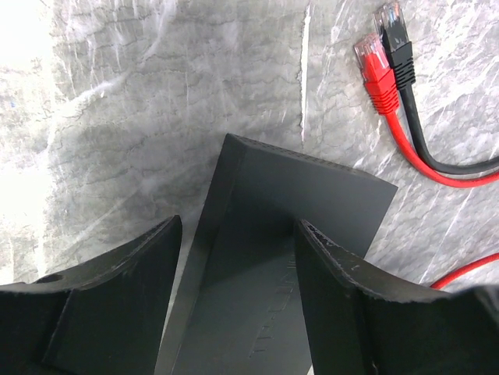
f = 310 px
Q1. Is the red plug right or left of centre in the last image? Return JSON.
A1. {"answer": "right"}

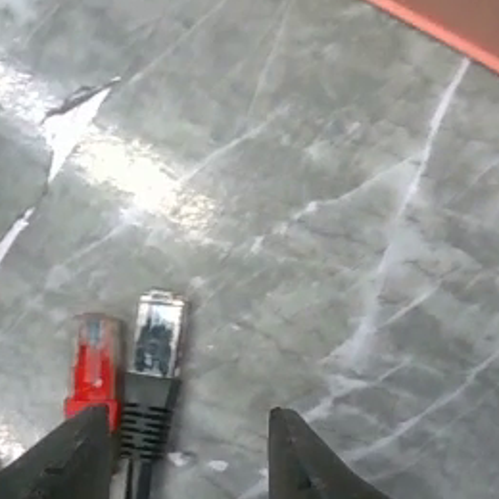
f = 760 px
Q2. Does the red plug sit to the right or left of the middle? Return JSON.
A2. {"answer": "left"}

